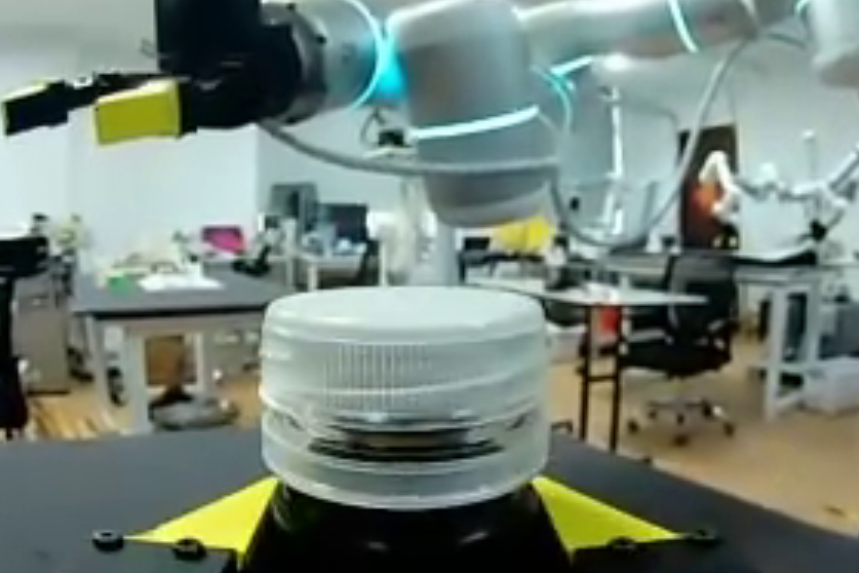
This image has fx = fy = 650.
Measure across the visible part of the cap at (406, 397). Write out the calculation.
Real span ≈ 4.0 cm
Edges: (263, 397), (543, 397)
Span in pixels = 543 - 263 = 280 px
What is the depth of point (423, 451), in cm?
8.2
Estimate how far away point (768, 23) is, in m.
0.601
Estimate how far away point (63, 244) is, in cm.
276.0
